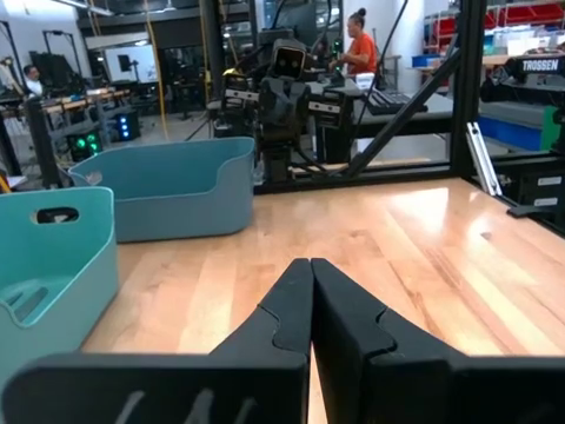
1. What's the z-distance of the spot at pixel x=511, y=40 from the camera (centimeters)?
254.6 centimeters
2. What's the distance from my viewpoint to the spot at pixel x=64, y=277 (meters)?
0.482 meters
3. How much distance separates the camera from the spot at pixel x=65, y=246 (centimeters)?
47.1 centimeters
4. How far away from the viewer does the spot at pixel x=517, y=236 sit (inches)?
20.1 inches
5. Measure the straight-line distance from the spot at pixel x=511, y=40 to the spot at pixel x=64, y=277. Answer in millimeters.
2998 millimeters
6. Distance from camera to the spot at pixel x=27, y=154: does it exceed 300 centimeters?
yes
